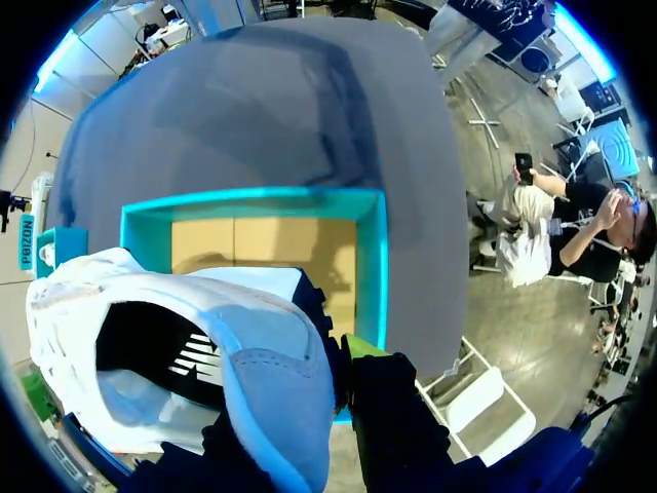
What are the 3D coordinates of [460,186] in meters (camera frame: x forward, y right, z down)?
(0.376, 0.278, -0.136)

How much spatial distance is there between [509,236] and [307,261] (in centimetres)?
118.2

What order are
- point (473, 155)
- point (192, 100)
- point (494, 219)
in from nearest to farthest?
point (192, 100), point (494, 219), point (473, 155)

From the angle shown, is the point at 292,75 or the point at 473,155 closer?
the point at 292,75

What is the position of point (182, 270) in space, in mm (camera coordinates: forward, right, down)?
(351, -278, 37)

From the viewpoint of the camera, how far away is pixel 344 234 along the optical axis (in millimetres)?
365

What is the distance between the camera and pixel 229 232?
1.171ft

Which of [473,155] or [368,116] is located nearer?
[368,116]

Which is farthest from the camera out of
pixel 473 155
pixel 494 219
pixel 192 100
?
pixel 473 155

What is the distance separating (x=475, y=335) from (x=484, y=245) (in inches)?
25.96

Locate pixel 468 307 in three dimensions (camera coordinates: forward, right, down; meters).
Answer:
(1.214, 0.965, 0.381)

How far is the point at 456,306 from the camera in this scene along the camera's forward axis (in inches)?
14.94

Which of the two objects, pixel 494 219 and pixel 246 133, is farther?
pixel 494 219

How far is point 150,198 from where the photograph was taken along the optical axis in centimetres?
35.1

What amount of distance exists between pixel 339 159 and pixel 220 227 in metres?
0.246

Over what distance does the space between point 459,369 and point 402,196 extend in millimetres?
1531

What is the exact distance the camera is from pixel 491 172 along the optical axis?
1217 millimetres

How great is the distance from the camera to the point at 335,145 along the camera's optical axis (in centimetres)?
36.5

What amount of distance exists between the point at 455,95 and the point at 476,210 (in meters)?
1.026

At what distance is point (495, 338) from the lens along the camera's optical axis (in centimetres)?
122.4

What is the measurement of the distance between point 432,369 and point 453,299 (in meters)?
0.160

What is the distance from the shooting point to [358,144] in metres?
0.367

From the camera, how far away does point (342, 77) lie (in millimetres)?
365
